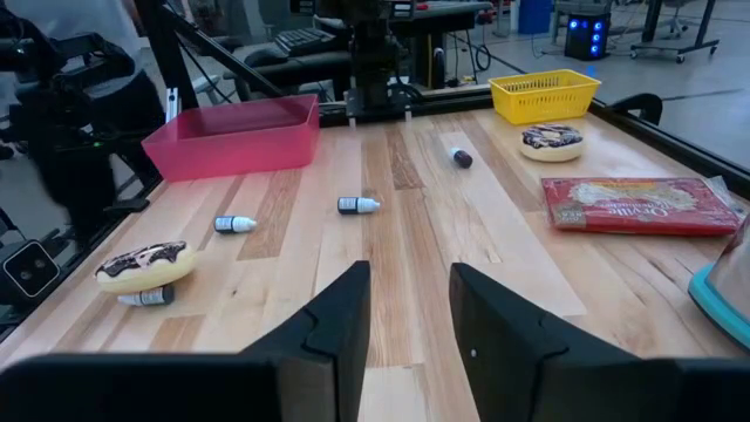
> If the gripper's fingertips are the origin and the axes are the camera's (x right, y up, z forward), what are the red food packet's coordinates in millimetres?
[232, 26, 276]
> Tell me where the donut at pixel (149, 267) is, measured from the fingertips: x, y, z in millimetres, camera axes x right, y up, z forward.
[-206, -29, 218]
